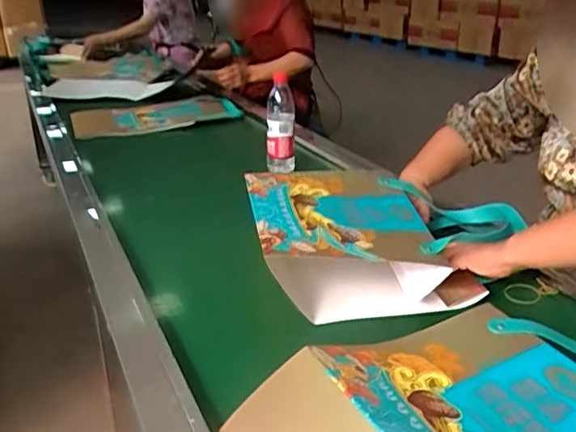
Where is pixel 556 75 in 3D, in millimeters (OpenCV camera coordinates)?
(567, -296, 1218)

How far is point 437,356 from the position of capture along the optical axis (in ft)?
2.142

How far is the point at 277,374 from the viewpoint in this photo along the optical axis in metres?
0.600

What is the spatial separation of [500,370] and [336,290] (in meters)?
0.243

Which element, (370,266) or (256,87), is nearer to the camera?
(370,266)

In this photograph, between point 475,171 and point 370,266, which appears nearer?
point 370,266

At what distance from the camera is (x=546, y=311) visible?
2.842 feet

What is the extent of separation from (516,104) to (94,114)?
5.265 ft

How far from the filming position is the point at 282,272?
768mm

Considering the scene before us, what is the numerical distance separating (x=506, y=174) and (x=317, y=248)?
618mm

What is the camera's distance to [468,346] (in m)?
0.665

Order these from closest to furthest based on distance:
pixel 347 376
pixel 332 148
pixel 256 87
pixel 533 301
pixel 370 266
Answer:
pixel 347 376 → pixel 370 266 → pixel 533 301 → pixel 332 148 → pixel 256 87

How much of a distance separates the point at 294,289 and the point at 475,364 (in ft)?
0.829

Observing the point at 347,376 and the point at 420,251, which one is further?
the point at 420,251

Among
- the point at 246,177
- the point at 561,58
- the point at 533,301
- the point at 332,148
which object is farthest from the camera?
the point at 332,148

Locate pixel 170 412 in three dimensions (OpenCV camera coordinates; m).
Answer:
(-0.123, 0.206, 0.604)

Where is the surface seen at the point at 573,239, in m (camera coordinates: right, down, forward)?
(0.380, 0.032, 0.769)

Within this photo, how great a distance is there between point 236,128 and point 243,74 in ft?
1.391

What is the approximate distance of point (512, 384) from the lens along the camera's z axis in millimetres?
597

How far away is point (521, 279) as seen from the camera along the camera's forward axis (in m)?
0.903

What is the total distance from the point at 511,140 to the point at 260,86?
1678 millimetres

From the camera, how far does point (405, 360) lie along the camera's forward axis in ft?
2.098

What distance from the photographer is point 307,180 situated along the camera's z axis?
1.040m
